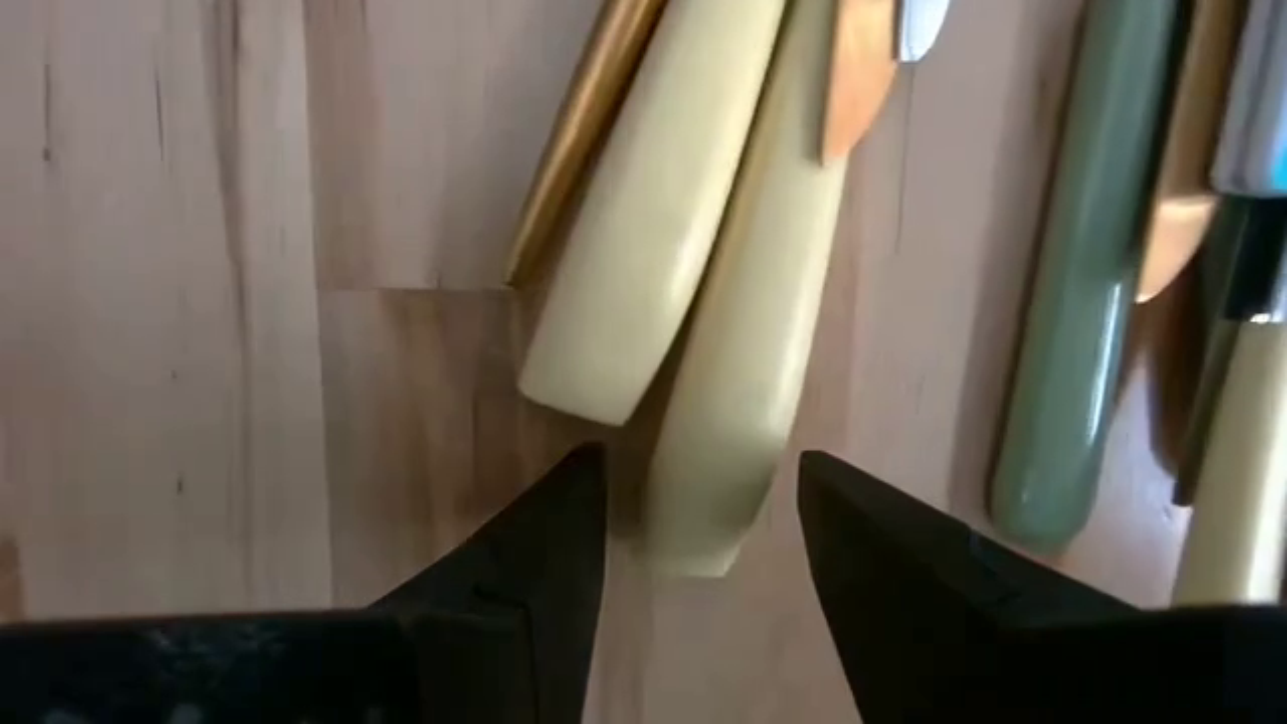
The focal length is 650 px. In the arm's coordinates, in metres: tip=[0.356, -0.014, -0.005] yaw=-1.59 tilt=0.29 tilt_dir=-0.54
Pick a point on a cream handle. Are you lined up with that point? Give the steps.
Cream handle: at (734, 383)
Going straight down, the gripper lands at: (718, 471)
Gap right in the image: about -0.001 m
Gap up in the image: about 0.017 m
Image right, in the arm's axes = (cos(yaw), sin(yaw)) = (cos(-1.59), sin(-1.59)) = (-0.019, -1.000)
Image up, in the arm's axes = (-sin(yaw), cos(yaw)) = (1.000, -0.019)
Move = gap right * image right + gap up * image up = -0.001 * (-0.019, -1.000) + 0.017 * (1.000, -0.019) = (0.017, 0.001) m
Target = tip + move = (0.356, -0.014) + (0.017, 0.001) = (0.373, -0.013) m
Length of the move = sqrt(0.017^2 + 0.001^2) = 0.017 m
Lined up (within 0.02 m)? 0.017 < 0.02, so yes
